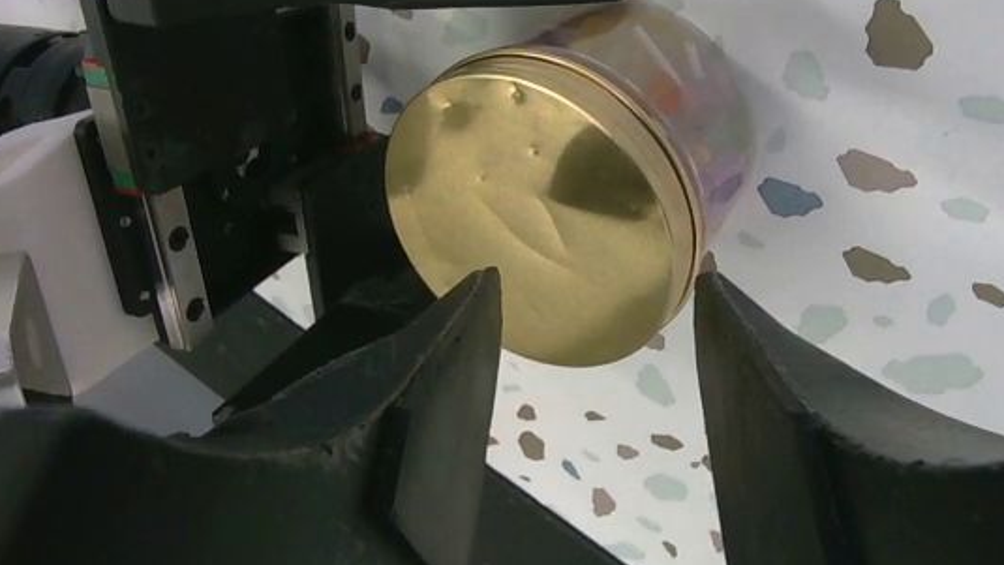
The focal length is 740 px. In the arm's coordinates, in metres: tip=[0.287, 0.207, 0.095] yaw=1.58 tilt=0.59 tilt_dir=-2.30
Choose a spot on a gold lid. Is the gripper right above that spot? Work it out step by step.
Gold lid: at (526, 169)
Where the gripper would land: (727, 131)
Error right in the picture ≈ -0.027 m
Error up in the picture ≈ 0.011 m, ignoring height (the point only appears below the landing spot because of the viewpoint)
Picture right, in the arm's axes = (cos(yaw), sin(yaw)) = (cos(1.58), sin(1.58)) = (-0.009, 1.000)
Picture up, in the arm's axes = (-sin(yaw), cos(yaw)) = (-1.000, -0.009)
Move = error right · picture right + error up · picture up = -0.027 · (-0.009, 1.000) + 0.011 · (-1.000, -0.009) = (-0.011, -0.027) m
Target = tip + move = (0.287, 0.207) + (-0.011, -0.027) = (0.276, 0.180) m
Distance to move = √((-0.011)² + (-0.027)²) = 0.029 m
Lined up (within 0.02 m)? 0.029 ≥ 0.02, so no
